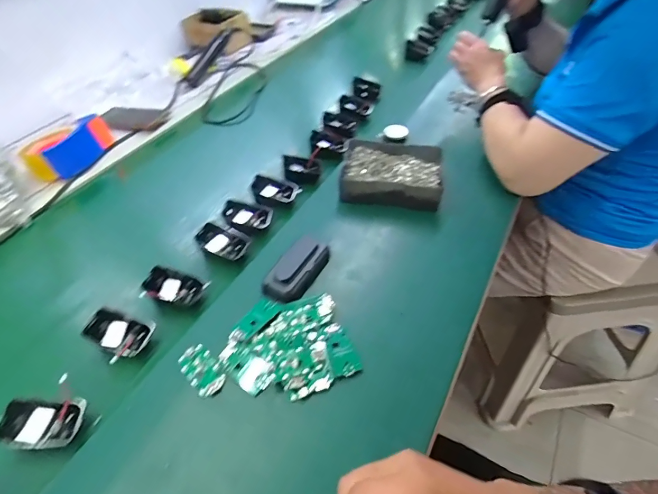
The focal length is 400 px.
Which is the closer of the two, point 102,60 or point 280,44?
point 280,44

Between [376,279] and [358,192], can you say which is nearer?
[376,279]

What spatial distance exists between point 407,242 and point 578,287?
16.27 inches

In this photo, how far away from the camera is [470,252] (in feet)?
1.912

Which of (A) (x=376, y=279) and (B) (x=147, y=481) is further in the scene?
(A) (x=376, y=279)

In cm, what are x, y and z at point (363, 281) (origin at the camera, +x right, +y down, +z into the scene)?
(4.6, 4.5, 52.6)

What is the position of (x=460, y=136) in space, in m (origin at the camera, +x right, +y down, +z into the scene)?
(0.253, -0.213, 0.767)

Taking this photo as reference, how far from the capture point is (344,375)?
0.429 metres

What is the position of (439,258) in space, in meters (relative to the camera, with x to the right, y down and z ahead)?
(0.158, 0.016, 0.566)

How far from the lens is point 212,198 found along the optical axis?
3.065 feet

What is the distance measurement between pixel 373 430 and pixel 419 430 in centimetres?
4.6

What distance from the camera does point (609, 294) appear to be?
770 mm

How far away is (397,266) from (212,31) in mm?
945

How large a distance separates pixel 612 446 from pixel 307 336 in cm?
106.1

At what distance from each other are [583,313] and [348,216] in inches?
21.33

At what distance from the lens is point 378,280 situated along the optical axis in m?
0.530

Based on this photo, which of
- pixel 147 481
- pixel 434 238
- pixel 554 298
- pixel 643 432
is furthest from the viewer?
pixel 643 432

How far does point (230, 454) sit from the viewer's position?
0.385m

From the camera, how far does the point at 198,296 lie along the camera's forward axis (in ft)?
1.682

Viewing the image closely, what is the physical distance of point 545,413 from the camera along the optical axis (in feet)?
3.561

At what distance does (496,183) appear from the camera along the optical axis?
65.8cm

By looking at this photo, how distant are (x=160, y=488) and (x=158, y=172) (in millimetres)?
661

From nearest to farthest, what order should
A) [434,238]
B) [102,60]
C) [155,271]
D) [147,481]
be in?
[147,481] → [155,271] → [434,238] → [102,60]
